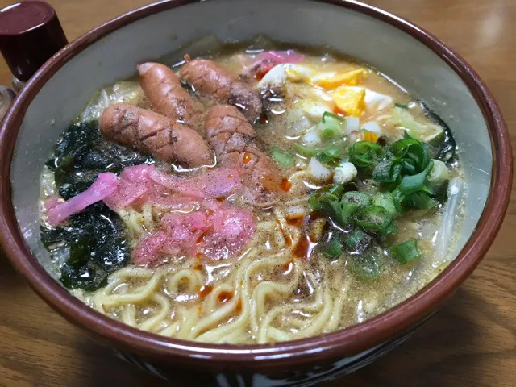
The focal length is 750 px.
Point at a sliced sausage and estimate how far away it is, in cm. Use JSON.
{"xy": [155, 135], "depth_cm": 28.2}
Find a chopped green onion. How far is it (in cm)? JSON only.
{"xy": [364, 153], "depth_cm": 27.3}
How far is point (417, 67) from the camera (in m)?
0.300
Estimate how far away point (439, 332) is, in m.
0.253
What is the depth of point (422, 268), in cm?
25.3
